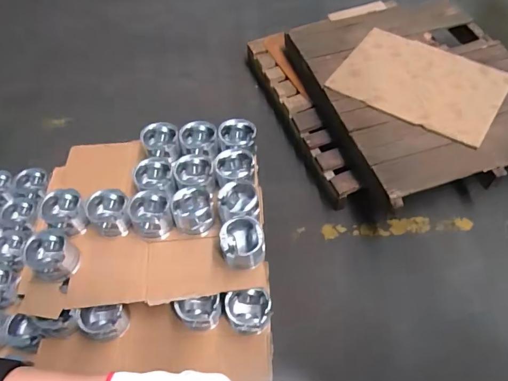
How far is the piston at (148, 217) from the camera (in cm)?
113.7
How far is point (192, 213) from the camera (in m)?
1.102
